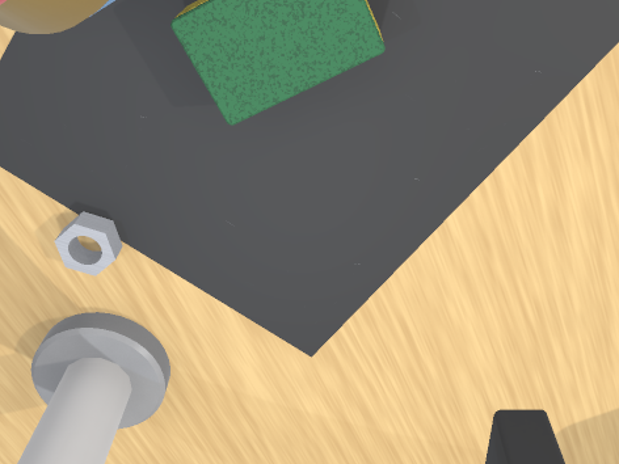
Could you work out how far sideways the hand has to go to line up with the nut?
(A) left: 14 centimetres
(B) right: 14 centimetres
A
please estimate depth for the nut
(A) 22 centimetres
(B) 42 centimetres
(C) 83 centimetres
B
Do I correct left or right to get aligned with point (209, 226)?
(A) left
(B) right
A
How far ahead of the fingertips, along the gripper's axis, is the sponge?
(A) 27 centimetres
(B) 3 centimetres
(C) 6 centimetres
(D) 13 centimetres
A
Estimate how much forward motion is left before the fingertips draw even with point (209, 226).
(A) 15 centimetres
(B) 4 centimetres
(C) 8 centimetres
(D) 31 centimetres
D
